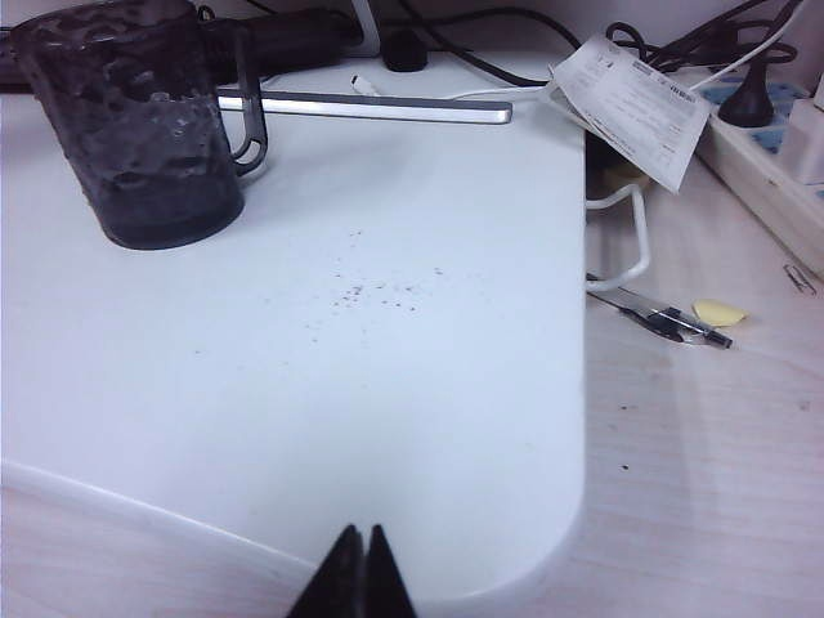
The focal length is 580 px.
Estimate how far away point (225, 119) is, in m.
0.420
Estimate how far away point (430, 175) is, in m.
0.340
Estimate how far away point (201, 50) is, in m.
0.263
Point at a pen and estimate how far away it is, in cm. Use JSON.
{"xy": [663, 317], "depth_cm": 31.8}
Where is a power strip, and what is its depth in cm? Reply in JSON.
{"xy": [773, 162], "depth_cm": 37.9}
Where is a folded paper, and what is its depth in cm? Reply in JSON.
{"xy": [634, 106], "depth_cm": 39.6}
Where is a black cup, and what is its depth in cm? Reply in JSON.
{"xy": [143, 122], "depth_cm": 25.8}
